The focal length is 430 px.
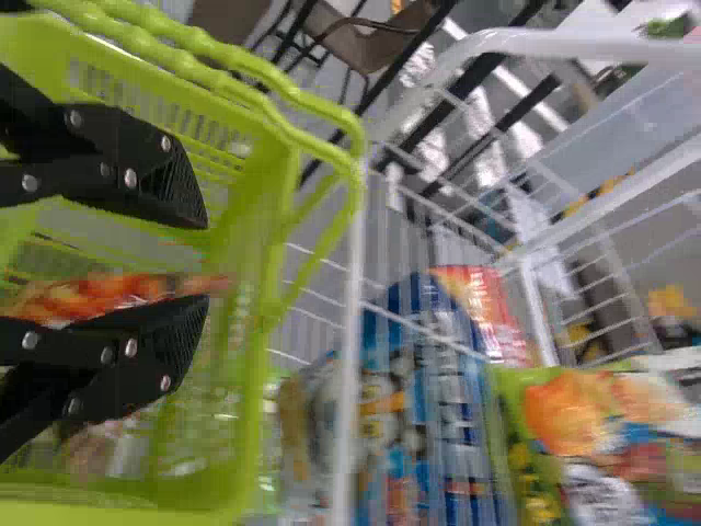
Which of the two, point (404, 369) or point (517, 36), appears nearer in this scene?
point (517, 36)

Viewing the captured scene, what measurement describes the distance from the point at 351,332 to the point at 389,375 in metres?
0.165

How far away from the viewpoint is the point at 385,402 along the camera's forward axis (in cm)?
42.9

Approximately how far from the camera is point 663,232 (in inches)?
60.27

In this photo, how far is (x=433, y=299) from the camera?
45.7 centimetres

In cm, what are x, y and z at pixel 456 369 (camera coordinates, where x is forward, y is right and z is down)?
(41.6, 9.7, 10.6)

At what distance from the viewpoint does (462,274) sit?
480 mm

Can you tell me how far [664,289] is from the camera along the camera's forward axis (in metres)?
1.531

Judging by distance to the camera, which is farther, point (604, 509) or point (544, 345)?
point (544, 345)

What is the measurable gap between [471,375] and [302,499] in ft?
0.720

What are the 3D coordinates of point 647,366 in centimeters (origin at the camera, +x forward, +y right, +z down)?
(32.7, 22.4, 8.1)

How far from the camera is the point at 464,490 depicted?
0.362 metres

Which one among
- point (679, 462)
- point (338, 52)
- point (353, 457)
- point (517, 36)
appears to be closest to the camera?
point (679, 462)

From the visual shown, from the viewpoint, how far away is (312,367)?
1.724 ft

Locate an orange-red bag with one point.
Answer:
[122,293]

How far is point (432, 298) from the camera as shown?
0.458 m

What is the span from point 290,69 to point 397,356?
2.068 metres

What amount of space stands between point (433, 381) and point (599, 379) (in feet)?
0.476
